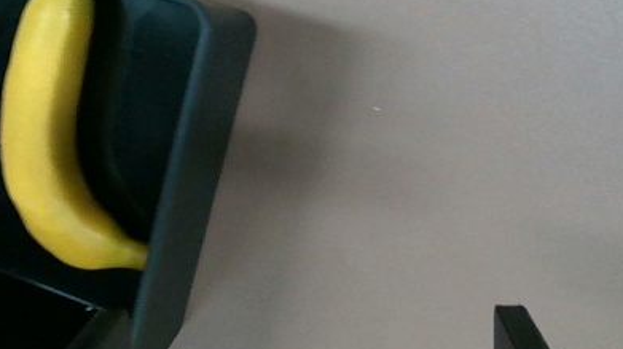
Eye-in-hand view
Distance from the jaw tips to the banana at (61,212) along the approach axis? About 20.0cm
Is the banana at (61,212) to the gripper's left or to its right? Left
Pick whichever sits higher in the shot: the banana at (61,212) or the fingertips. The banana at (61,212)
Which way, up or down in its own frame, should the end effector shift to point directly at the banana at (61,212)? Down
